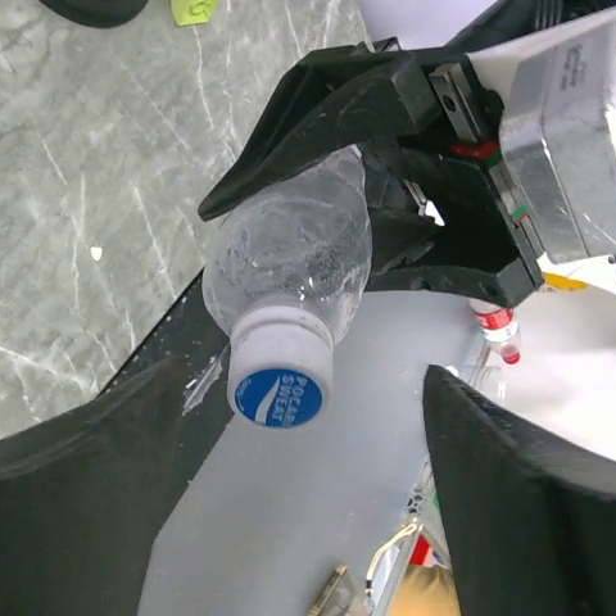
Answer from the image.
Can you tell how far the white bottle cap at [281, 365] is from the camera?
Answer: Roughly 5.2 in.
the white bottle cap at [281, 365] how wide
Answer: I'd put it at 1.1 in.
